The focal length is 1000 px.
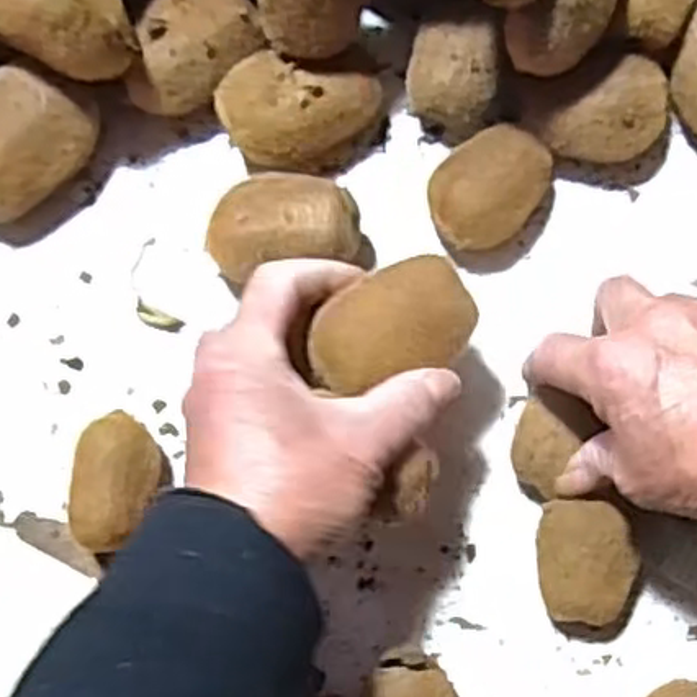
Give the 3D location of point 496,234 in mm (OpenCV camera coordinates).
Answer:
(72, -53, 483)

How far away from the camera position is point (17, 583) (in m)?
0.505

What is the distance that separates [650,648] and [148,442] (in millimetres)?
258

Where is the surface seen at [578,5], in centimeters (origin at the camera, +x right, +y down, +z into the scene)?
(10.1, -14.6, 44.5)

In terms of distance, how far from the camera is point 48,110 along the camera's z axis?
0.500 meters

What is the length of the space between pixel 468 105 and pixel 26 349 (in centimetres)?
24.2

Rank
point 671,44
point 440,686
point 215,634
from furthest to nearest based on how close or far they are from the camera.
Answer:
point 671,44 > point 440,686 > point 215,634

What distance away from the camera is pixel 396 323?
42.0 centimetres

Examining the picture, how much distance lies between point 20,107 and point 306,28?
13.4cm

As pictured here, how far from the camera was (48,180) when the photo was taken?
1.677 ft

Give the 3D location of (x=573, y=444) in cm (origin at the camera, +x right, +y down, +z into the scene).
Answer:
(10.4, 4.4, 44.7)

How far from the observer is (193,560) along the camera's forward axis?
0.340 m

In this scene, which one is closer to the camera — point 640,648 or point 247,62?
point 640,648

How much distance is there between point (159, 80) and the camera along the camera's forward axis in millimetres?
501

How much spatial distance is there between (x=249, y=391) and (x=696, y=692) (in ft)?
0.795

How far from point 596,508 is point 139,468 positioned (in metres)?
0.210

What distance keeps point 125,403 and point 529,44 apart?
0.252m

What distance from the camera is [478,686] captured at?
0.462m

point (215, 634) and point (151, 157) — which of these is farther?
point (151, 157)

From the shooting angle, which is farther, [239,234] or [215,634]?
[239,234]

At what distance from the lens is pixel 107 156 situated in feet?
1.749

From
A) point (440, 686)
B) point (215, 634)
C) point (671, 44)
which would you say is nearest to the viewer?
point (215, 634)

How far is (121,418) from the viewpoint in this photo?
1.573 ft
